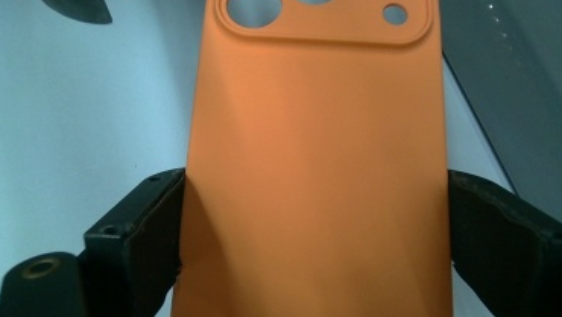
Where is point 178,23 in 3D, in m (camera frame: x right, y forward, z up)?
(-0.051, 0.163, 0.067)

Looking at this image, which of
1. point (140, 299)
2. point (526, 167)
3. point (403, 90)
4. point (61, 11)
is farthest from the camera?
point (61, 11)

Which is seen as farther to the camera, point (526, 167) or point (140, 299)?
point (526, 167)

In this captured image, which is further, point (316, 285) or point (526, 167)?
point (526, 167)

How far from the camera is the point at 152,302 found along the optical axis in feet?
0.22

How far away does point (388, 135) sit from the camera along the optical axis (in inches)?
3.30

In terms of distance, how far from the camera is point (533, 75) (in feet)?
0.50

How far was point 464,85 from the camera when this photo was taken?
0.15 m

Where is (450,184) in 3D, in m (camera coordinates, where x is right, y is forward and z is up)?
(0.042, 0.082, -0.006)

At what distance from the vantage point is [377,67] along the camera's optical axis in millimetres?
87

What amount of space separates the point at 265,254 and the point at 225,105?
39 millimetres

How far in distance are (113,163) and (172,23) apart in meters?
0.07

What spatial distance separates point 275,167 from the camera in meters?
0.08

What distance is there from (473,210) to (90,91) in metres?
0.16

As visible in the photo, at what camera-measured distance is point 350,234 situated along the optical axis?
0.259ft

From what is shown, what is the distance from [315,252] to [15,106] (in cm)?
15.9

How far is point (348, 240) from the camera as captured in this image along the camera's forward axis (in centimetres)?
7.9

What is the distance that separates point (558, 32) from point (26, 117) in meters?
0.25

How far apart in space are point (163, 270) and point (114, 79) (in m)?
0.12

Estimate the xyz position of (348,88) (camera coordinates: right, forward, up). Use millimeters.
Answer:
(18, 86, 18)

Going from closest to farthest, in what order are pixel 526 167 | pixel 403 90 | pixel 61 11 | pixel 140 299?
pixel 140 299 < pixel 403 90 < pixel 526 167 < pixel 61 11

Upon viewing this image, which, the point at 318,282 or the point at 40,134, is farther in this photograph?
the point at 40,134

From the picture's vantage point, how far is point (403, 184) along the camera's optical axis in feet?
0.27
